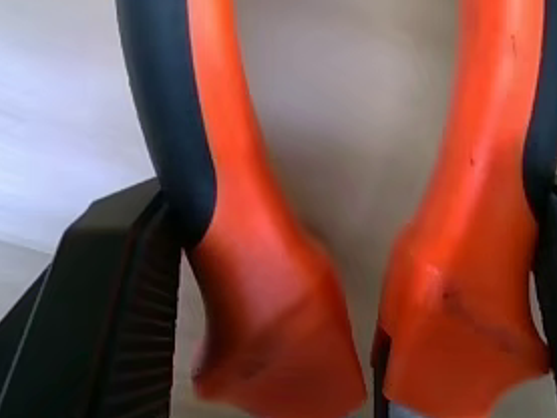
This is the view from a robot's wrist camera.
What's the distance to the orange-handled pliers @ (483, 97) from the camera position? Measure in cm. Around 8.2 cm.
Using depth, how far is the spot at pixel (465, 270) from the orange-handled pliers @ (483, 97)? Measure in cm. About 1.8 cm apart.
I'd like the distance from the camera to the spot at pixel (465, 270). Measure in cm. It's roughly 8.5 cm from the lens.
